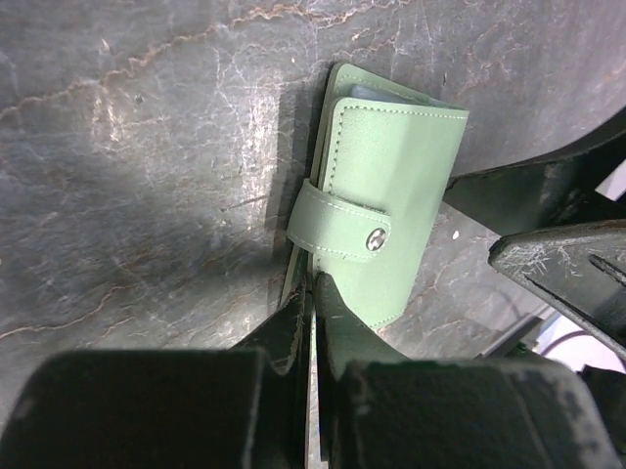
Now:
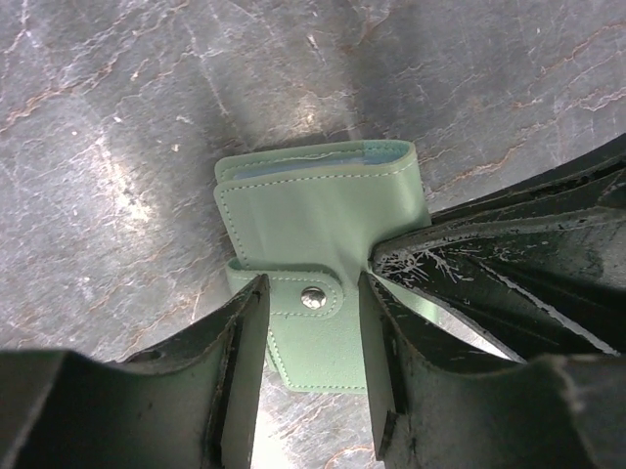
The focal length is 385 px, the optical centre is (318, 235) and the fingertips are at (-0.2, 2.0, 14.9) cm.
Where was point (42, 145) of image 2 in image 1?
[263, 56]
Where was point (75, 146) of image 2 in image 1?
[288, 73]
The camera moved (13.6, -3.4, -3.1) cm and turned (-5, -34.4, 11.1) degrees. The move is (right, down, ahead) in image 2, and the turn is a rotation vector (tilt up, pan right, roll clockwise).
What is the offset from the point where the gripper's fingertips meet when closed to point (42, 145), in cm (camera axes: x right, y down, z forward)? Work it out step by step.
Match in image 1: (263, 56)
Lens distortion: small
With the camera's turn undone = (263, 56) rotated by (5, 34.4, -11.1) degrees = (465, -11)
Parallax in x = 465 − 42 = 423 px
Pixels from centre = 465 − 318 = 147 px
Depth = (focal length × move right − pixels from centre × move ahead) / parallax = (385 × 13.6 − 147 × (-3.1)) / 423 = (5236 − (-455.7)) / 423 = 5691.7 / 423 = 13.5 cm
Right of the camera = (x − centre x) × depth / focal length = (42 − 318) × 13.5 / 385 = -9.7 cm
Down from the camera = (y − centre y) × depth / focal length = (145 − 235) × 13.5 / 385 = -3.2 cm
Offset = (right, down, depth) − fingertips = (-9.7, -3.2, 13.5) − (-0.2, 2.0, 14.9) = (-9.5, -5.2, -1.4) cm
Between the fingers? no
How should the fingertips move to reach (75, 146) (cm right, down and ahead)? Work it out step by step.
Match in image 1: (288, 73)
Lens distortion: small
With the camera's turn undone = (288, 73) rotated by (5, 34.4, -11.1) degrees = (499, -7)
Parallax in x = 499 − 75 = 424 px
Pixels from centre = 499 − 318 = 181 px
Depth = (focal length × move right − pixels from centre × move ahead) / parallax = (385 × 13.6 − 181 × (-3.1)) / 424 = (5236 − (-561.1)) / 424 = 5797.1 / 424 = 13.7 cm
Right of the camera ≈ -8.8 cm
Down from the camera ≈ -3.2 cm
Offset = (right, down, depth) − fingertips = (-8.8, -3.2, 13.7) − (-0.2, 2.0, 14.9) = (-8.6, -5.2, -1.2) cm
Between the fingers? no
